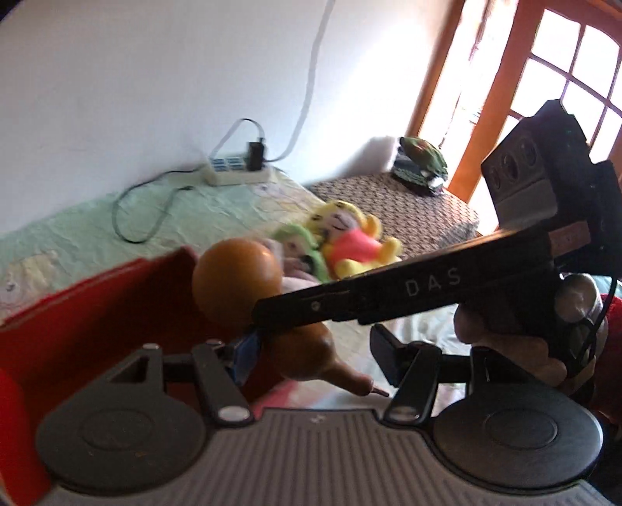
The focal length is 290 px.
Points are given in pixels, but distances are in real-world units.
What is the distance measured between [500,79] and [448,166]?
2.073 feet

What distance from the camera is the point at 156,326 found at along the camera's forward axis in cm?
32.6

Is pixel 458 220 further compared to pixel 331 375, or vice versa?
pixel 458 220

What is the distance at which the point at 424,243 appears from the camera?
95.0 centimetres

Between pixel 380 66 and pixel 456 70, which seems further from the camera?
pixel 456 70

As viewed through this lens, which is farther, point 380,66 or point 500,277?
point 380,66

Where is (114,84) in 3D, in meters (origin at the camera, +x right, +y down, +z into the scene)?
(-0.430, -0.361, 0.402)

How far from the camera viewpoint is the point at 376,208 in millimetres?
1036

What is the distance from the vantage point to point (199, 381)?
0.074 m

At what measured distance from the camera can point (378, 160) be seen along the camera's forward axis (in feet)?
4.449

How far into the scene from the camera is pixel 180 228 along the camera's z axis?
0.514 metres

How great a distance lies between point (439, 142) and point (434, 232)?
3.033 feet

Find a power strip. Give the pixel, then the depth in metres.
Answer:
[237,171], 0.664 metres

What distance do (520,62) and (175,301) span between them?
66.62 inches

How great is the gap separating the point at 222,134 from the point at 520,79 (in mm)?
1422

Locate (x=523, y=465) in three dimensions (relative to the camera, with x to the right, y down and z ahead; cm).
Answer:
(4.1, 4.2, 3.6)

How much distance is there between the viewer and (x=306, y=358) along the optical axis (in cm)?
12.9

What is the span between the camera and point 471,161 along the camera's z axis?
4.445 ft
